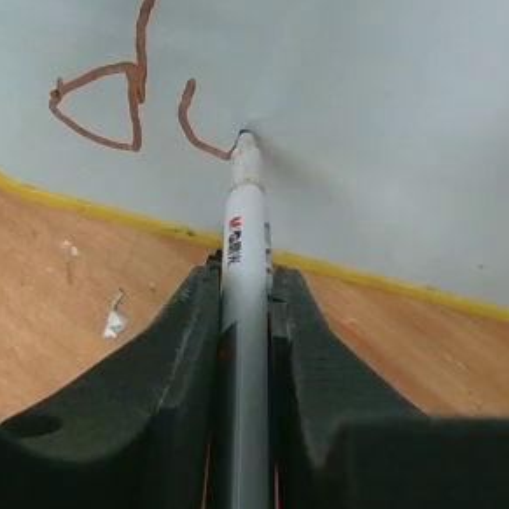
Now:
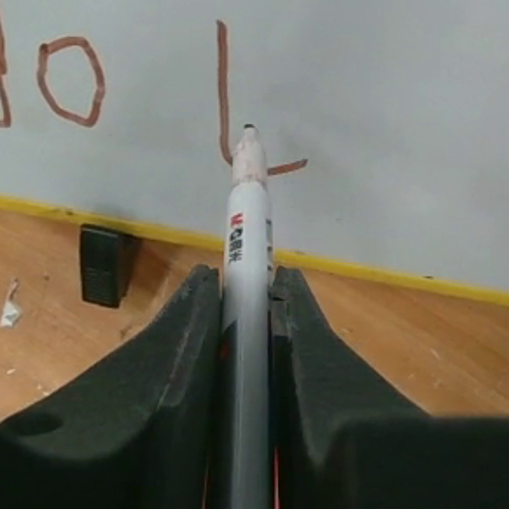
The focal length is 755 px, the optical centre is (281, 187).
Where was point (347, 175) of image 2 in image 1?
[502, 234]
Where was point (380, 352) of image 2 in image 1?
[493, 388]
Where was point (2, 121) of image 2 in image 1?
[131, 145]
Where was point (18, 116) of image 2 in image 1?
[149, 142]
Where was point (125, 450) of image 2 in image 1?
on the gripper
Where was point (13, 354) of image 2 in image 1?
hidden
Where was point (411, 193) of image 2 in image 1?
out of view
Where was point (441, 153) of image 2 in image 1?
out of view
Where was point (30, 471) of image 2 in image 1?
on the gripper
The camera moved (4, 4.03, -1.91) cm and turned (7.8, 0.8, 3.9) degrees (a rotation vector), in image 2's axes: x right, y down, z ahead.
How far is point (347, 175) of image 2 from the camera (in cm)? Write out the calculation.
In image 1: (502, 234)
Lens distortion: small
Without the rotation = (502, 234) rotated by (-7.8, -0.8, -3.9) degrees = (500, 323)
Parallax in x = 500 - 347 = 153 px
Pixels from centre = 500 - 281 = 219 px
Depth = (focal length · move right - pixels from centre · move ahead) / parallax = (755 · 4 - 219 · (-1.91)) / 153 = (3020 - (-418.29)) / 153 = 3438.29 / 153 = 22.5 cm
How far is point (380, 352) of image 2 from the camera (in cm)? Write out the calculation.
In image 1: (493, 388)
Lens distortion: small
Without the rotation = (493, 388) rotated by (-7.8, -0.8, -3.9) degrees = (508, 486)
Parallax in y = 486 - 352 = 134 px
Pixels from centre = 486 - 187 = 299 px
Depth = (focal length · move down - pixels from centre · move ahead) / parallax = (755 · 4.03 - 299 · (-1.91)) / 134 = (3042.65 - (-571.09)) / 134 = 3613.74 / 134 = 27.0 cm
